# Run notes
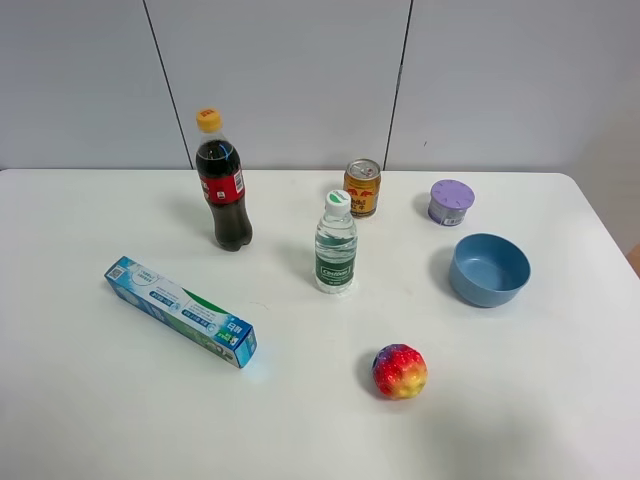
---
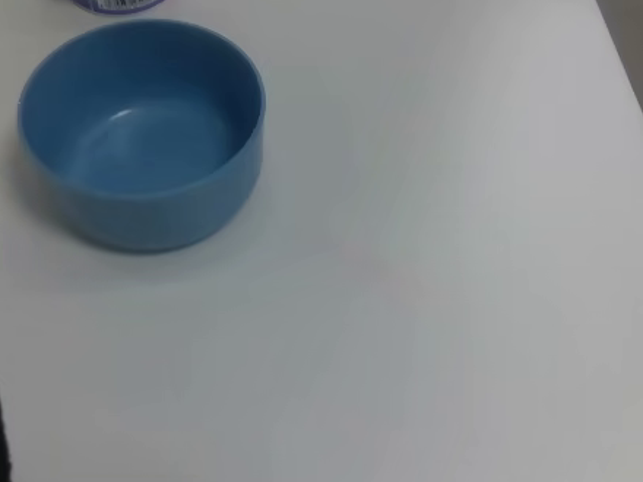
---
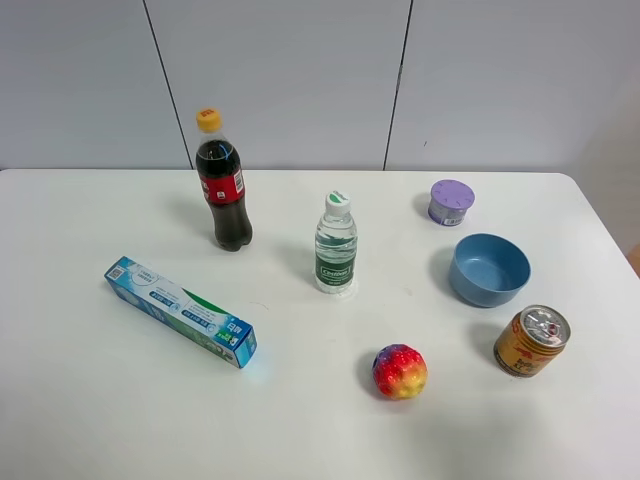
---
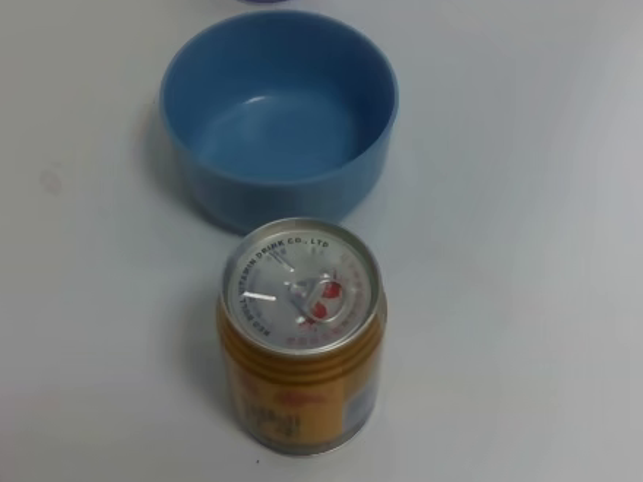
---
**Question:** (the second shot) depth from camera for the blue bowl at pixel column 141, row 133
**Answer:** 0.476 metres

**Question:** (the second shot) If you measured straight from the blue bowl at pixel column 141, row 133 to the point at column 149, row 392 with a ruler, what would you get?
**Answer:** 0.151 metres

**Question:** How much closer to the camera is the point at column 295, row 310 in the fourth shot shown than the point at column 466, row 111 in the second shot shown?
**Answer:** 0.180 metres

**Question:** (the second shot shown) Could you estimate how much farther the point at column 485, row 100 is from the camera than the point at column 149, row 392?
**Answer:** 0.108 metres

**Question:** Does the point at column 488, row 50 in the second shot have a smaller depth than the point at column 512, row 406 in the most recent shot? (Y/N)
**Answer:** N

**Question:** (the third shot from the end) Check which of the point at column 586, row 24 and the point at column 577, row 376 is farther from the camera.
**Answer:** the point at column 586, row 24

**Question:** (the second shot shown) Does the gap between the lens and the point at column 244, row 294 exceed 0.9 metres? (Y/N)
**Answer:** N

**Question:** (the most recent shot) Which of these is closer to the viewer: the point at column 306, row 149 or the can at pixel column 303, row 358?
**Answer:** the can at pixel column 303, row 358

